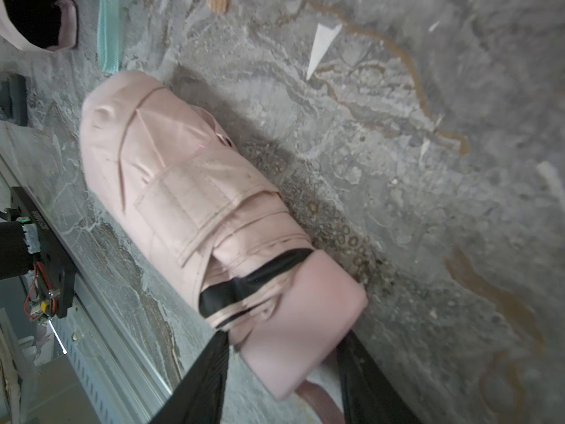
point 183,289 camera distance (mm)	93
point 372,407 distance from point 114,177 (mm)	117
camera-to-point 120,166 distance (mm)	97
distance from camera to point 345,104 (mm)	90
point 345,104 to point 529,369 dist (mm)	98
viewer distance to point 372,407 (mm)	63
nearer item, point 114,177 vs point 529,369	point 529,369
